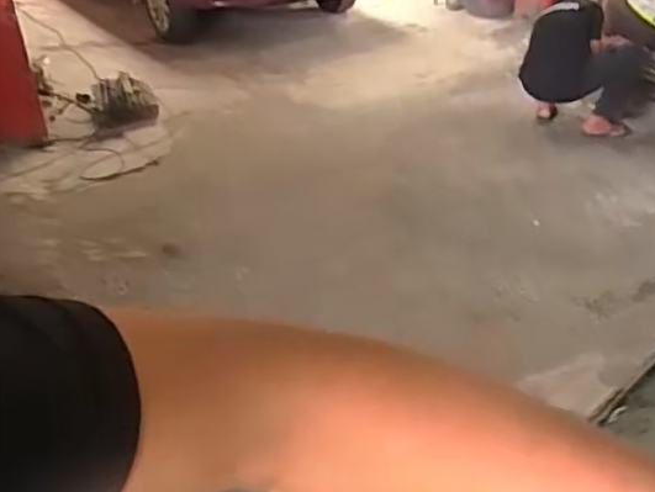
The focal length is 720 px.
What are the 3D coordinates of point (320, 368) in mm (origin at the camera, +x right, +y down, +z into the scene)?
(-2, 47, 281)

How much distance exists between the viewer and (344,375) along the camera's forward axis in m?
0.279

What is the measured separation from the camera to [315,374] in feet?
0.916

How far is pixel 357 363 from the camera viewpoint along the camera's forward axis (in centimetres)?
28.4

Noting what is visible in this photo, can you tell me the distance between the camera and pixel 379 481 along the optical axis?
275mm

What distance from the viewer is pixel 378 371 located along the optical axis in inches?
11.08

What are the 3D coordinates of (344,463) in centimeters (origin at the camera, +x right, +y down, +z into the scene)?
(0.8, 8.1, 27.5)

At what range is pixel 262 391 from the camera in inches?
10.53

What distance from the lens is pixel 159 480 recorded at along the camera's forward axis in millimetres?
242

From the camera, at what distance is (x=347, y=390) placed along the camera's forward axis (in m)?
0.276

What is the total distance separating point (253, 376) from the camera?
27.3 cm
